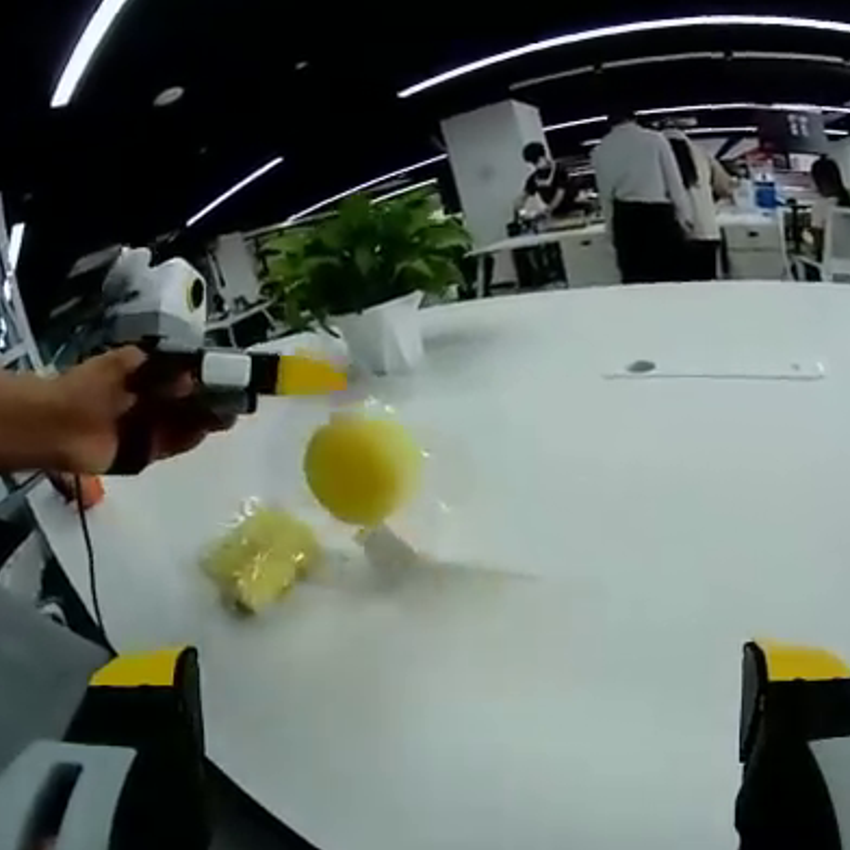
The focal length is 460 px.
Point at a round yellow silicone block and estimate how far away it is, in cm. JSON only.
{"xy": [363, 467], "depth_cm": 28.9}
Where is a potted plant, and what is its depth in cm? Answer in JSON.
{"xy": [361, 269], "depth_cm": 68.9}
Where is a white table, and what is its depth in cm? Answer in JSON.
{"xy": [751, 504], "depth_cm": 30.1}
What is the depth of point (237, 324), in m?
5.090
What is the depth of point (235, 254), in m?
5.321
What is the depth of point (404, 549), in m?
0.365
